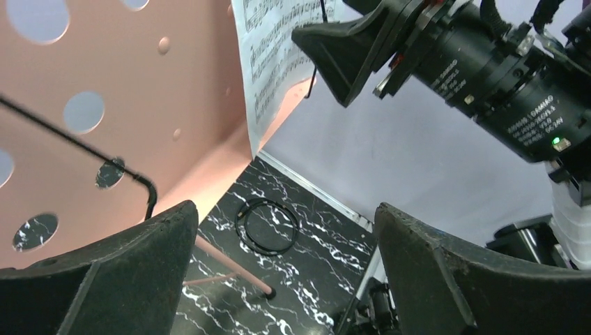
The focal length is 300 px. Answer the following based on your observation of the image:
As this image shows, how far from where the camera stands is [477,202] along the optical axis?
0.674 meters

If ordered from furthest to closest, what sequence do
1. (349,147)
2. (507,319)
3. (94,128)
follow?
(349,147)
(94,128)
(507,319)

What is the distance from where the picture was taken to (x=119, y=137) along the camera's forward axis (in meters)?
0.159

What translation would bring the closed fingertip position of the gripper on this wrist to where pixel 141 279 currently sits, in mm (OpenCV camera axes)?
(-44, 16, -57)

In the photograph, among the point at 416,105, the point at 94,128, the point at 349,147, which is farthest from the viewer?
the point at 349,147

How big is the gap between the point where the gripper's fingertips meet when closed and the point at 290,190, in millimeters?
682

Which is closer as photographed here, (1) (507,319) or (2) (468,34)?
(1) (507,319)

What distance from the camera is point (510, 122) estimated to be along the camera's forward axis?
0.194 m

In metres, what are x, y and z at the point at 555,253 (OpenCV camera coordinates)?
(0.344, 0.108, 0.385)

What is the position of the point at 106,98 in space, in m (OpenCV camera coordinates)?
(-0.088, -0.034, 0.143)

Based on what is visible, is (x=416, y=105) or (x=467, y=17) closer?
(x=467, y=17)

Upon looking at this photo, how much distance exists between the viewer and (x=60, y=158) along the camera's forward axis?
134mm

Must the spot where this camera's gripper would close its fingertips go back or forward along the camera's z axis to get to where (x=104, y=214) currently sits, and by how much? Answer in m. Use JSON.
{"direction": "forward", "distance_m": 0.021}

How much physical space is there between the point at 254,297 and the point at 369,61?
1.830ft

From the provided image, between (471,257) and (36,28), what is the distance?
0.513 ft

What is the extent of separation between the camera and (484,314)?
6.6 cm

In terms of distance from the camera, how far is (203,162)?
10.10 inches

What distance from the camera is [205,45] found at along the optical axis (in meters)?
0.191

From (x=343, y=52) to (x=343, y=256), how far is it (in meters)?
0.610

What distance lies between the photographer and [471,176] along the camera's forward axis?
0.645m

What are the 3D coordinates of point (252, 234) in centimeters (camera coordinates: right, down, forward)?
(-8.9, 15.2, 71.4)

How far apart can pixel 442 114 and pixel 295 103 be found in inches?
15.72

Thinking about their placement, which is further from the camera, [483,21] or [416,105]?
[416,105]

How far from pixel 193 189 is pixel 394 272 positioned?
170 millimetres

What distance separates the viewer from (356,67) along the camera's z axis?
0.222 meters

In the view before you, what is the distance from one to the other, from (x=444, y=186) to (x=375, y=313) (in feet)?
1.083

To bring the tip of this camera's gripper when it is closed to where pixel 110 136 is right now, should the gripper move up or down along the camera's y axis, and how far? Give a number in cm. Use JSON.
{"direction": "up", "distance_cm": 3.5}
